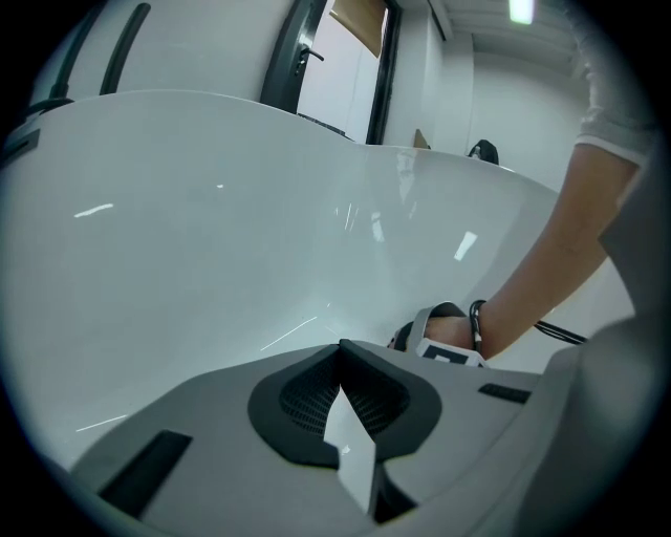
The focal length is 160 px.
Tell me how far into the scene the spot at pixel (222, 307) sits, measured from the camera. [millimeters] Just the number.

236

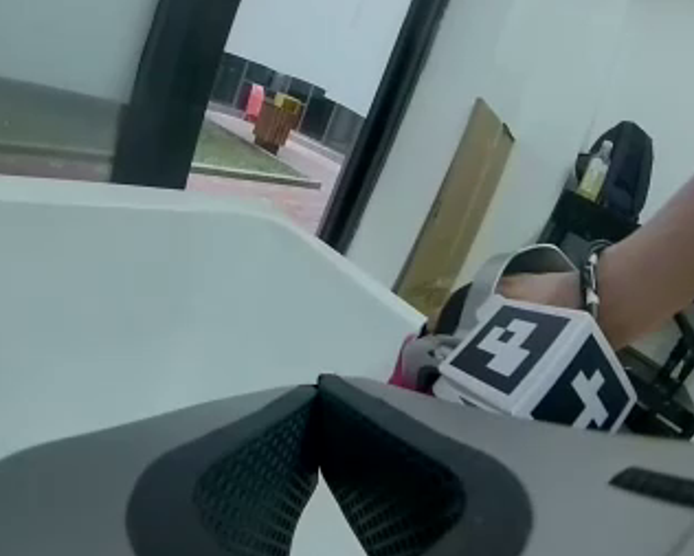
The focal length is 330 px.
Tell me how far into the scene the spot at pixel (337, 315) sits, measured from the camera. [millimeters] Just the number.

396

